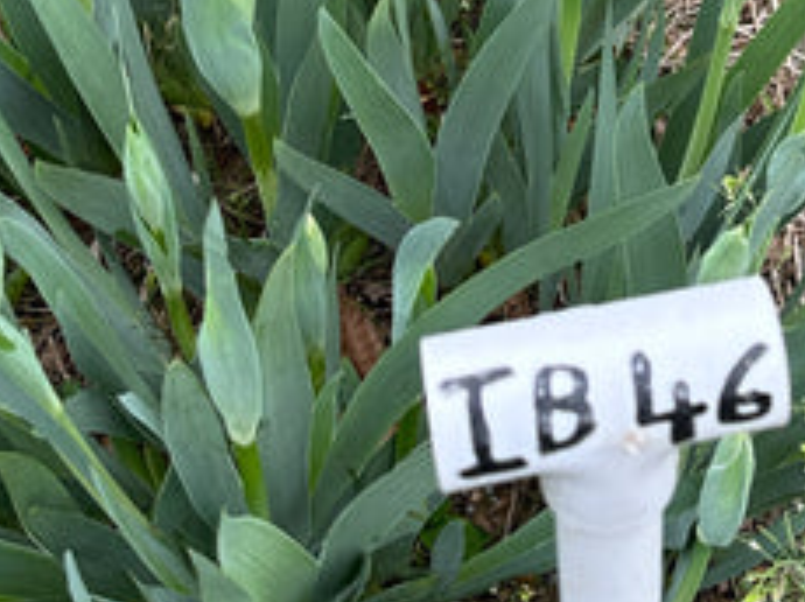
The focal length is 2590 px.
Looking at the picture, what's the actual width of the green flower bud located at (229,344)? I need it in m. 0.018
Estimate the actual length of the plant label. I need it in m. 0.092
Determine whether the plant label or the green flower bud located at (229,344) is closer to the camera. plant label
